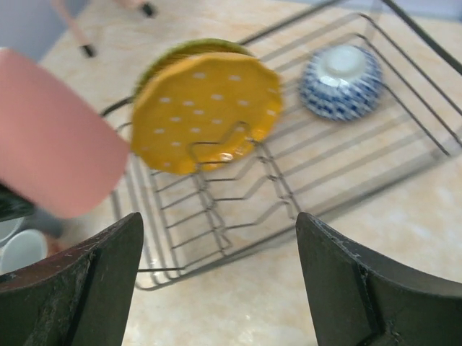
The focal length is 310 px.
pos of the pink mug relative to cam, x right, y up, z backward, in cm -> (-12.4, 3.3, -17.8)
